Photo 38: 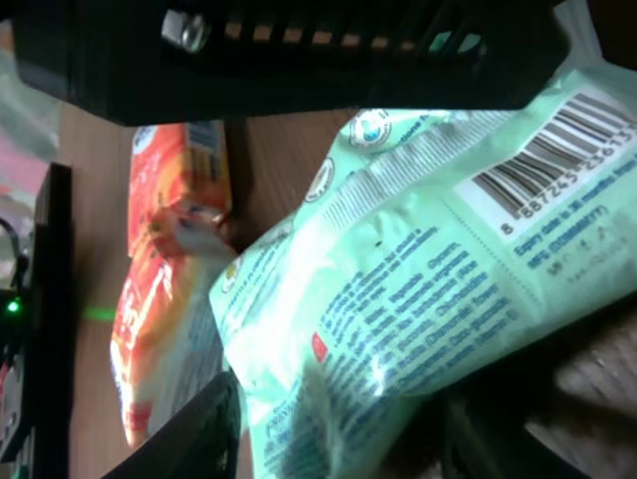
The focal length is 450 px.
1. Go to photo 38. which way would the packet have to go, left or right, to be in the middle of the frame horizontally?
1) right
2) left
2) left
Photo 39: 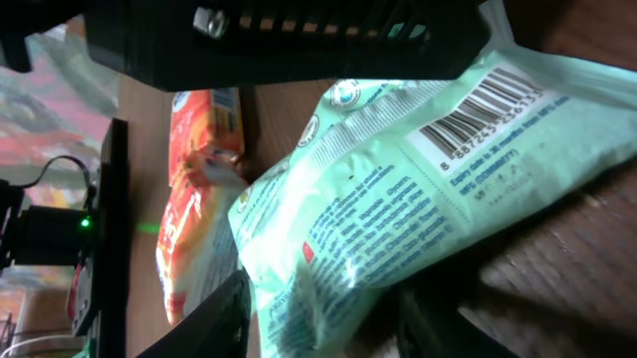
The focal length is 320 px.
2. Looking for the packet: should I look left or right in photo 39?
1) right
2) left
1) right
